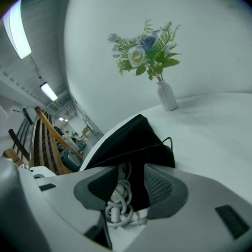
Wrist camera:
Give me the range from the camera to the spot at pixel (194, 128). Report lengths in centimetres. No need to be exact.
The spot at pixel (194, 128) sits about 16 centimetres away.
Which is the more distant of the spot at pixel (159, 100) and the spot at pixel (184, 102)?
The spot at pixel (159, 100) is the more distant one.
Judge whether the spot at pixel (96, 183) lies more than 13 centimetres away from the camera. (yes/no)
No.
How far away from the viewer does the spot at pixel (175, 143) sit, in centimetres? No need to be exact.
The camera is 16 centimetres from the spot at pixel (175, 143).
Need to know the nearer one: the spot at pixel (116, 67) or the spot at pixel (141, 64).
Should be the spot at pixel (141, 64).
